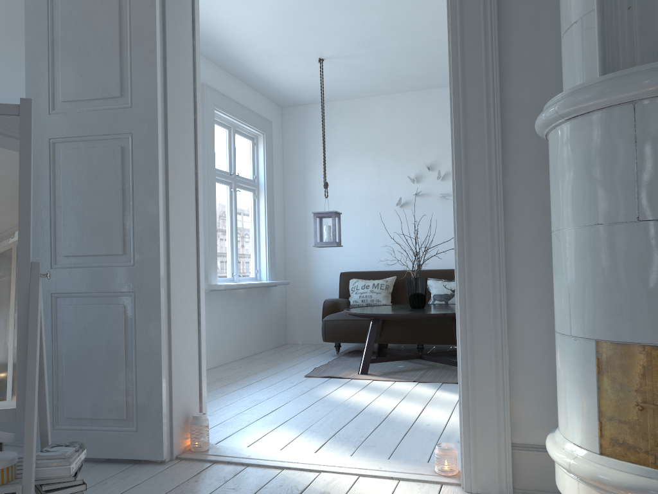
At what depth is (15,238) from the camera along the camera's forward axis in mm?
2008

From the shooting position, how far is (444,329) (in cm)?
517

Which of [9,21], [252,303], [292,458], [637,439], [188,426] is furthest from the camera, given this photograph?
[252,303]

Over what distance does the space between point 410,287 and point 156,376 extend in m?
2.80

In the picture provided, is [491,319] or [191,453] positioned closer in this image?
[491,319]

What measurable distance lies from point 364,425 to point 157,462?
110 centimetres

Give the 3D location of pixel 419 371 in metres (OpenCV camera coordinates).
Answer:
(0.74, 0.93, 4.67)

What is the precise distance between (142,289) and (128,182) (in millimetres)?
489

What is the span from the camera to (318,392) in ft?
13.0

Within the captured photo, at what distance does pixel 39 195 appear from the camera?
2.65 m

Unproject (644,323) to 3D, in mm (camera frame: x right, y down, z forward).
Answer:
(810, 169, 1464)

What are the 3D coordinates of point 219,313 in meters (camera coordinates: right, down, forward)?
(-1.01, 0.52, 5.27)

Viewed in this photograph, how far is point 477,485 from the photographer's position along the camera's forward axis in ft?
6.95

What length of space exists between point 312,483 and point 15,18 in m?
2.74

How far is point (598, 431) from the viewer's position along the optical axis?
1568 millimetres

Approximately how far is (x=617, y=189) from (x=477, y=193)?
661 mm

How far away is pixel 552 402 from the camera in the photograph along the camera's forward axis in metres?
2.09

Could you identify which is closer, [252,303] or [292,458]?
[292,458]

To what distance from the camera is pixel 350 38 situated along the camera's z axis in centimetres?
484

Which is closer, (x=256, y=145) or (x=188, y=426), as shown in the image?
(x=188, y=426)

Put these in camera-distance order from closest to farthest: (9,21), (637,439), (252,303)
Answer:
(637,439) → (9,21) → (252,303)

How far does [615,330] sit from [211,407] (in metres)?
2.67

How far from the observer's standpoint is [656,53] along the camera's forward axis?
62.9 inches
